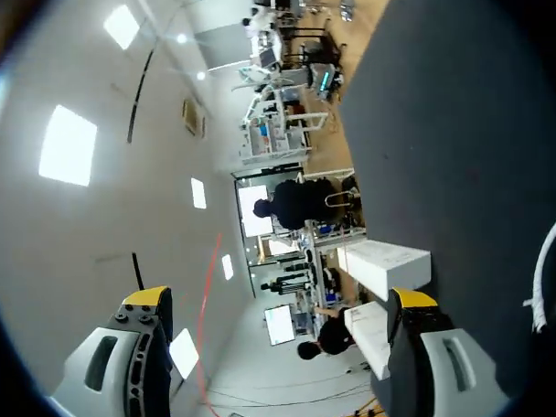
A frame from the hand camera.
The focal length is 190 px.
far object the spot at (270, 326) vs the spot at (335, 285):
The spot at (335, 285)
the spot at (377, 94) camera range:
0.34 meters
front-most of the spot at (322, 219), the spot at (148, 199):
The spot at (322, 219)
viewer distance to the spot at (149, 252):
1.92 meters
